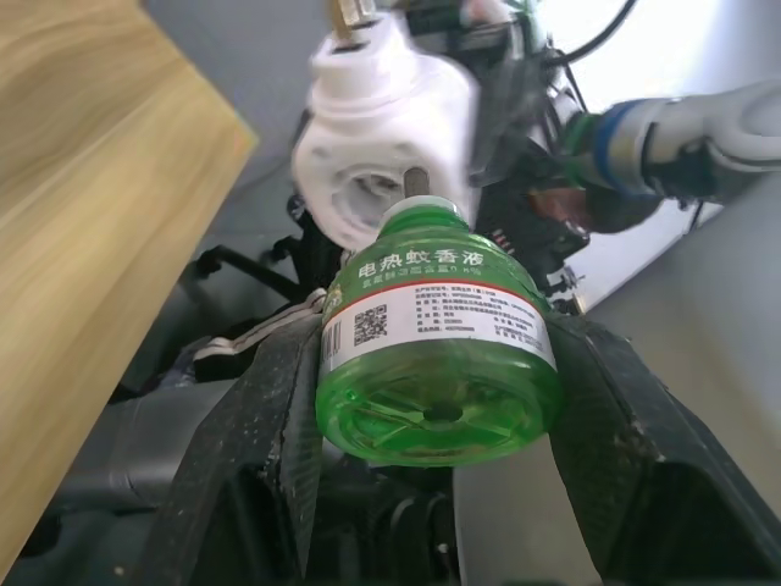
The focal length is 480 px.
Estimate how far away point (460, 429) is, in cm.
8.0
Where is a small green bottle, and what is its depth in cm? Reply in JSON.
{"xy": [437, 369], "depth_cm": 6.8}
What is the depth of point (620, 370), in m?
0.068
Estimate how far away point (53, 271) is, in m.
0.287
